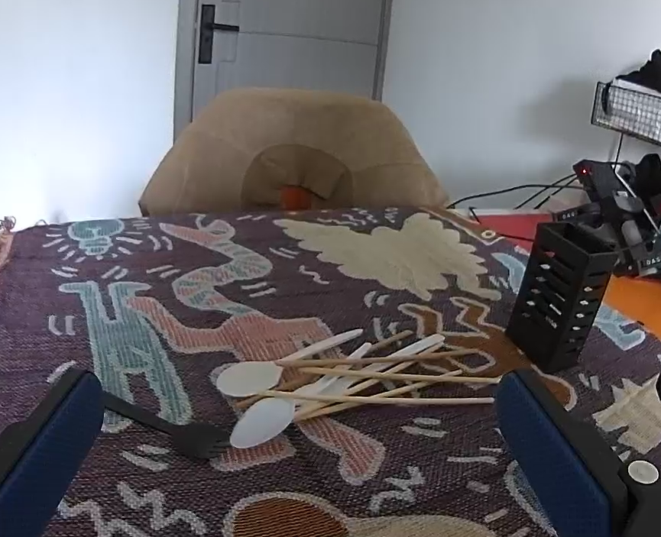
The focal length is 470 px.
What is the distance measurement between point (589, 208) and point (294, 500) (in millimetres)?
636

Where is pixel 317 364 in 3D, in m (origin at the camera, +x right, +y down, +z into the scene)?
(-0.010, 0.079, 0.379)

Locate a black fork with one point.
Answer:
[172,428]

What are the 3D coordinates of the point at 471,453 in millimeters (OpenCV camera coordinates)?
(101, 132, 307)

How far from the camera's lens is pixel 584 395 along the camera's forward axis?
0.371m

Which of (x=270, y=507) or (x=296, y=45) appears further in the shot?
(x=296, y=45)

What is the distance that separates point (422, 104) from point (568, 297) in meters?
1.452

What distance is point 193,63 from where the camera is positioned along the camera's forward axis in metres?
1.601

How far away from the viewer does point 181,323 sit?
412 mm

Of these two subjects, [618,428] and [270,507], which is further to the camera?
[618,428]

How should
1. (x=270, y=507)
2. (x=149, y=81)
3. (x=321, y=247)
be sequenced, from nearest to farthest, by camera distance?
(x=270, y=507) → (x=321, y=247) → (x=149, y=81)

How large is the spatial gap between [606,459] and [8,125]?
1933 millimetres

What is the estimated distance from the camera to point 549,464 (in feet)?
0.276

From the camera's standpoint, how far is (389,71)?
185.1 centimetres

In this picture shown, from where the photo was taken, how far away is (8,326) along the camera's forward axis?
0.353 m

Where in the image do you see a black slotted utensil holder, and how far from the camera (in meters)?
(562, 295), 0.382 meters

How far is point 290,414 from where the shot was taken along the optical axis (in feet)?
1.005

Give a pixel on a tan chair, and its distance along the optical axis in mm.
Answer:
(294, 161), 885 mm

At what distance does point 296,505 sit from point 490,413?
0.574 ft

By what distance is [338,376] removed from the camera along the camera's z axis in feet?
1.188
